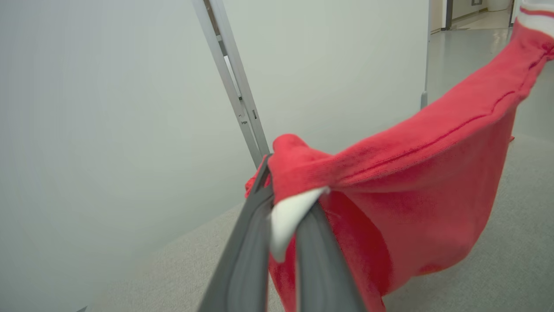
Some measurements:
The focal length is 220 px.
Prompt: how far away is pixel <215, 194> from pixel <202, 244>
Give it in millimeters. Digits only.
Response: 378

Prompt: Of pixel <101, 200> and pixel <202, 244>, is the latter farther from the camera? Write 1 for yes and 0 for no.
Response: 0

Prompt: Can you tell how far pixel <215, 194> is from the camera, in millimeters? Digits only.
Response: 836

Prompt: I want to know how far pixel <145, 97> is from the camera. Give it in millimeters. Digits only.
Response: 614

Prompt: What's the distance to pixel <159, 22> from the camera position, in millimeters? Digits only.
Response: 561

Prompt: Estimate how far pixel <145, 97> lies from pixel <250, 136> in the physical scene. Give it in millimeters. Digits only.
Response: 362

